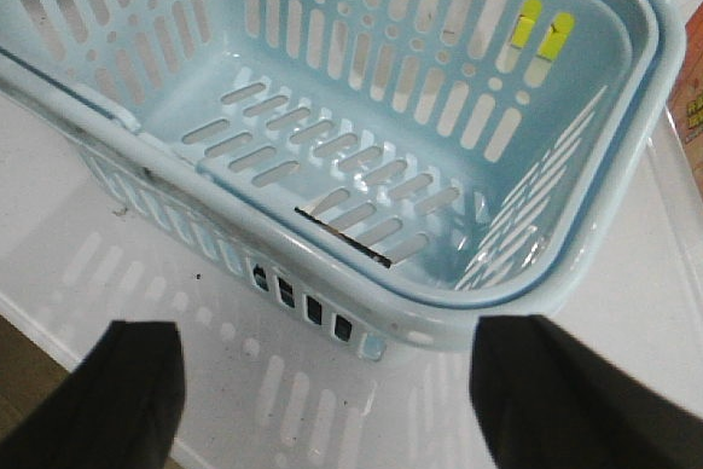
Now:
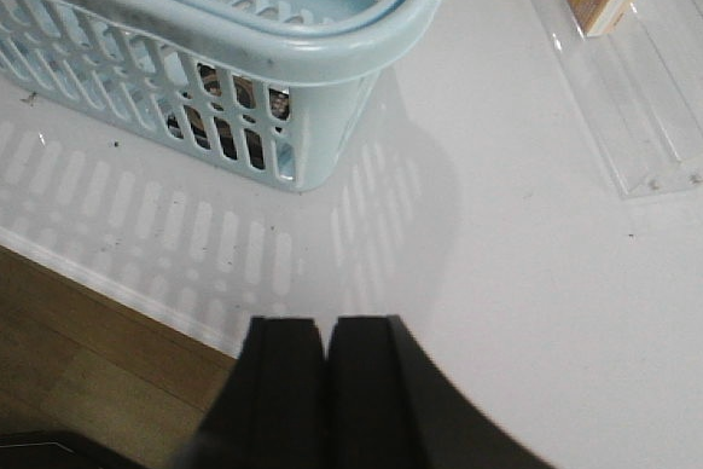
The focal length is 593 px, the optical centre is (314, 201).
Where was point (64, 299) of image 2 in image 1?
hidden
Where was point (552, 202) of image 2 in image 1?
hidden
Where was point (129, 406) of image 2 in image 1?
hidden
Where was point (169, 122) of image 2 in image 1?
[256, 271]
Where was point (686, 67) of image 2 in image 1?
out of view
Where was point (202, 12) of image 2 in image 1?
[327, 257]
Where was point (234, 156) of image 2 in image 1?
[319, 323]
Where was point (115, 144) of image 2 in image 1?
[197, 276]
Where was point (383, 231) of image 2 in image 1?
[465, 428]
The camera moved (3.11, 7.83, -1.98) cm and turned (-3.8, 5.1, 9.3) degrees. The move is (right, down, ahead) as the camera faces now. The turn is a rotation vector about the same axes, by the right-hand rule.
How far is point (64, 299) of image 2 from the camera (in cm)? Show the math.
Match in image 1: hidden, so can't triangulate
Depth by eye ≈ 116.6 cm
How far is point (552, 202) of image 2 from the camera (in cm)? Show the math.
Match in image 1: hidden, so can't triangulate
Depth by eye ≈ 41.1 cm
